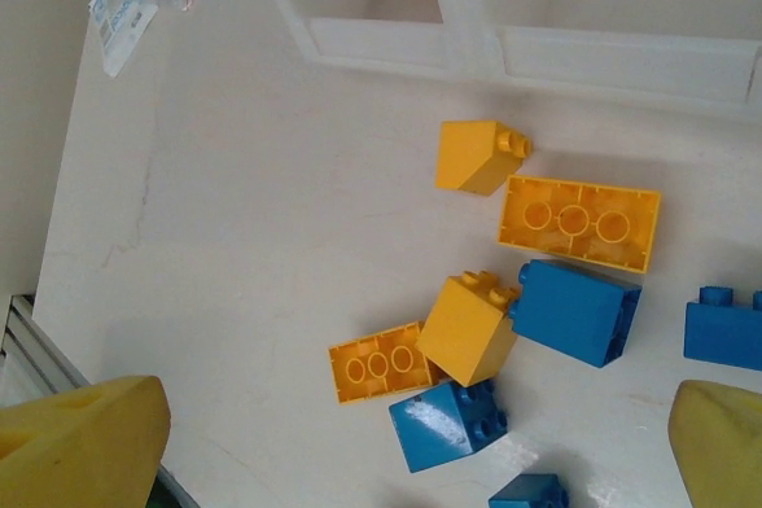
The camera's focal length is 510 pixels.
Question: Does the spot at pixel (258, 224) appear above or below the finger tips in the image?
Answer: Above

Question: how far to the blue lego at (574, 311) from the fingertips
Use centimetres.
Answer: 12.0cm

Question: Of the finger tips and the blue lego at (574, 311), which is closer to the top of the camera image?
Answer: The blue lego at (574, 311)

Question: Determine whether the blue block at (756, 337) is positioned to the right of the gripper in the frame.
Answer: Yes

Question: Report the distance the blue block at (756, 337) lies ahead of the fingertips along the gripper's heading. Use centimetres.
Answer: 6.0cm

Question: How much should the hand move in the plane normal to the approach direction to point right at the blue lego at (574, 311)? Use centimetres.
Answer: Right 6.1cm / down 4.7cm

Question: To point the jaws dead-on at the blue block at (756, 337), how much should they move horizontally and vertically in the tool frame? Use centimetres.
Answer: Right 10.9cm / down 3.4cm

